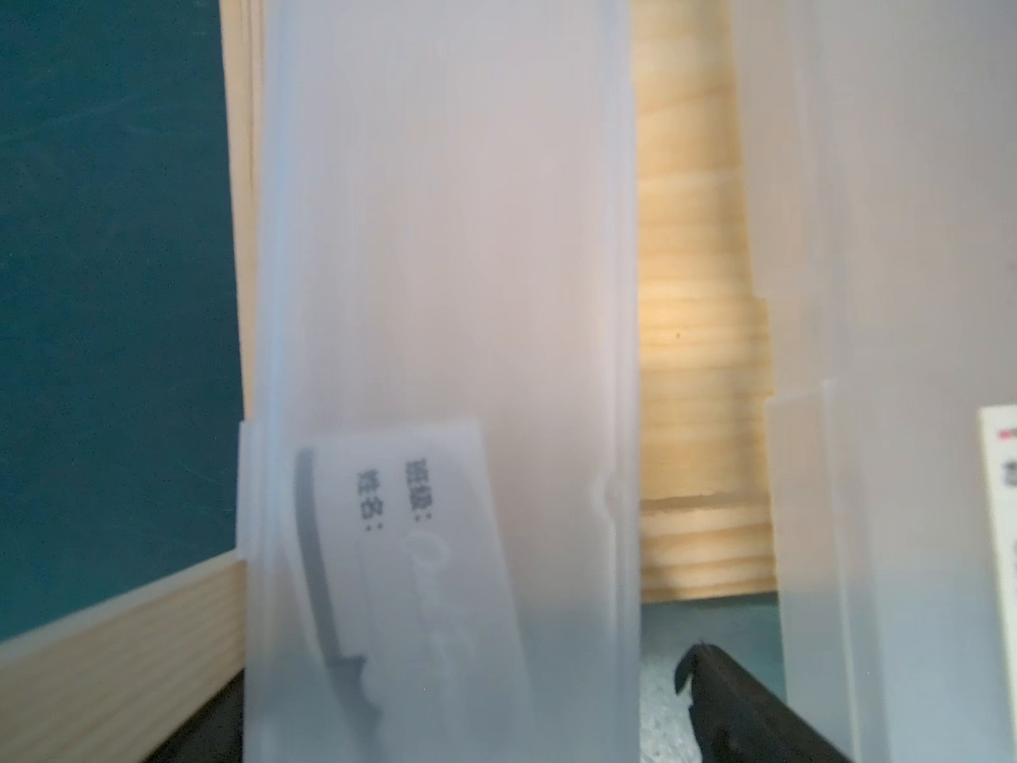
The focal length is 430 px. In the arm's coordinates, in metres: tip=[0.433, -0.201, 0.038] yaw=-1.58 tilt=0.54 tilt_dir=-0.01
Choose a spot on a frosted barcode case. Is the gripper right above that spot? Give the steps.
Frosted barcode case: at (921, 112)
Going straight down, the gripper lands at: (481, 608)
Error right in the picture ≈ 0.100 m
Error up in the picture ≈ 0.112 m
Picture right, in the arm's axes = (cos(yaw), sin(yaw)) = (cos(-1.58), sin(-1.58)) = (-0.009, -1.000)
Picture up, in the arm's axes = (-sin(yaw), cos(yaw)) = (1.000, -0.009)
Move = error right × picture right + error up × picture up = 0.100 × (-0.009, -1.000) + 0.112 × (1.000, -0.009) = (0.111, -0.101) m
Goal = tip + move = (0.433, -0.201) + (0.111, -0.101) = (0.544, -0.302) m
Length of the move = √(0.111² + (-0.101)²) = 0.150 m
Lined up (within 0.02 m)? 0.150 ≥ 0.02, so no
